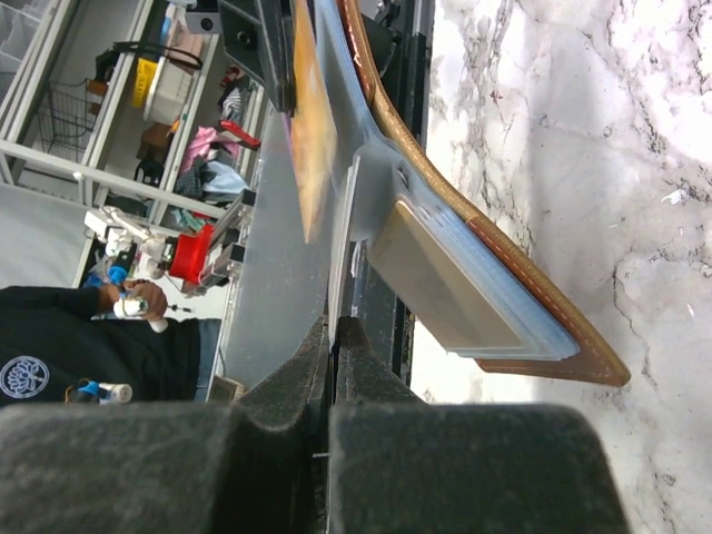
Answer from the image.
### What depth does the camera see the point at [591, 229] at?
About 211 millimetres from the camera.

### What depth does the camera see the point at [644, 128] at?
About 199 millimetres from the camera.

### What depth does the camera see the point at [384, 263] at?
About 155 millimetres from the camera.

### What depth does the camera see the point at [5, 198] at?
About 2218 millimetres from the camera.

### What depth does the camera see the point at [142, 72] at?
About 2059 millimetres from the camera.

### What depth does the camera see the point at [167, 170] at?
About 2022 millimetres from the camera.

